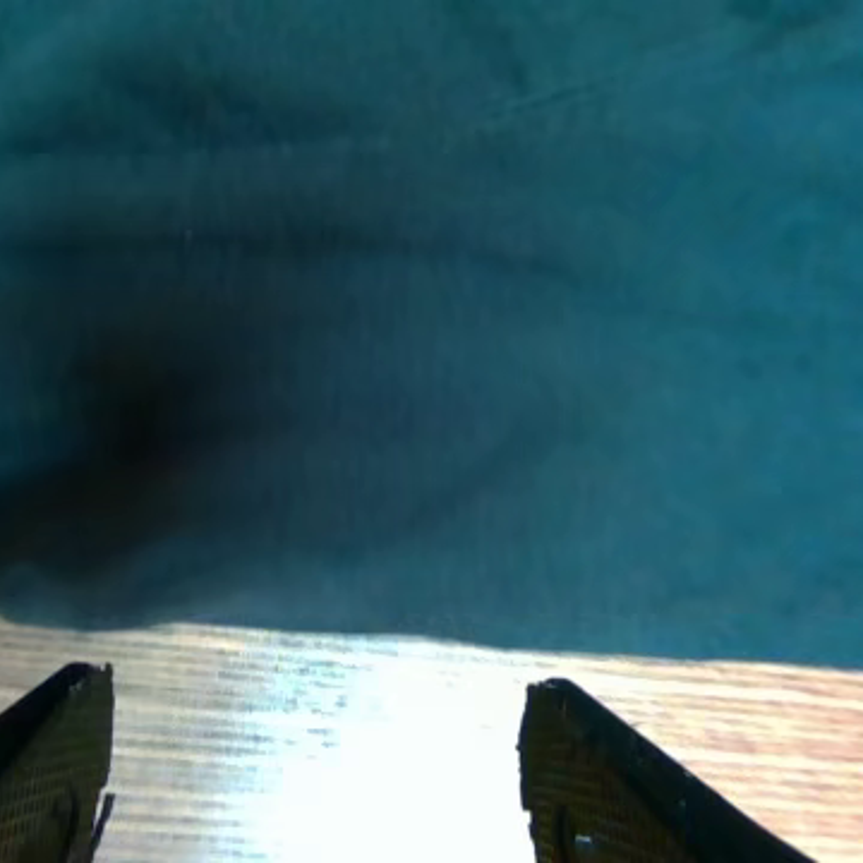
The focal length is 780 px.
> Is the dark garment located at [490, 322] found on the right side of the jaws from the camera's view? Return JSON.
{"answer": true}
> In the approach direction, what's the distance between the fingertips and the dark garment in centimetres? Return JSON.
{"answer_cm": 6.3}
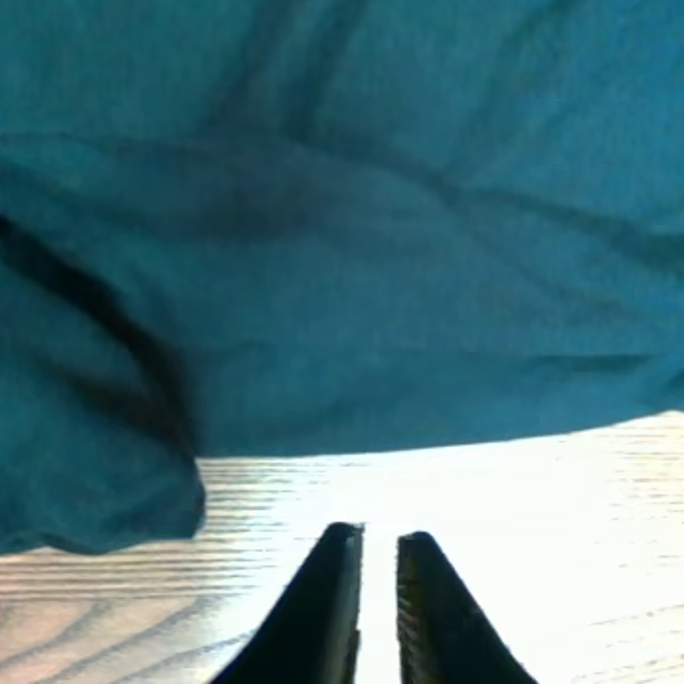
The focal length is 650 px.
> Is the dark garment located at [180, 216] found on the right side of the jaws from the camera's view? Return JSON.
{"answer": false}
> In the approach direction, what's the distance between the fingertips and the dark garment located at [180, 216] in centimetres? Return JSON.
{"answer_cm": 10.7}
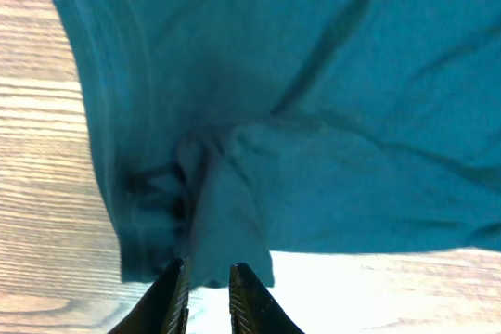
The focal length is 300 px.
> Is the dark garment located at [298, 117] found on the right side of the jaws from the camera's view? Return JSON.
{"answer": true}
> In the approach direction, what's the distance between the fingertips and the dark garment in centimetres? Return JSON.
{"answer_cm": 13.0}
